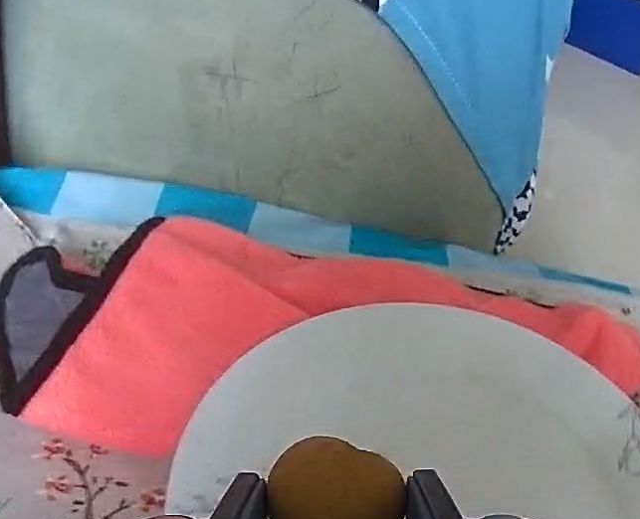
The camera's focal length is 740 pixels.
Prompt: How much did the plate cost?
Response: Can't tell from the photo.

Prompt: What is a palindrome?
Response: It is a word or phrase that reads the same forwards and backwards.

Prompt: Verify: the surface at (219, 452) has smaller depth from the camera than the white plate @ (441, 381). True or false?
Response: True

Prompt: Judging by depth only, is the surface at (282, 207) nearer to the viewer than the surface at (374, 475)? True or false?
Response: False

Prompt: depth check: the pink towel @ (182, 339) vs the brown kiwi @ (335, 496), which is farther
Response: The pink towel

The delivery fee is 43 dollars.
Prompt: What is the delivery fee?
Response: 43 dollars

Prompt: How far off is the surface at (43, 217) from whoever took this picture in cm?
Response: 38.6 centimeters

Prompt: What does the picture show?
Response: A gripper holds a rounded brown object over a white plate, with a coral cloth with dark trim and a floral-patterned fabric beneath.

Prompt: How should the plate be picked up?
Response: Hold it level by the rim with a steady grip so that nothing rolls off.

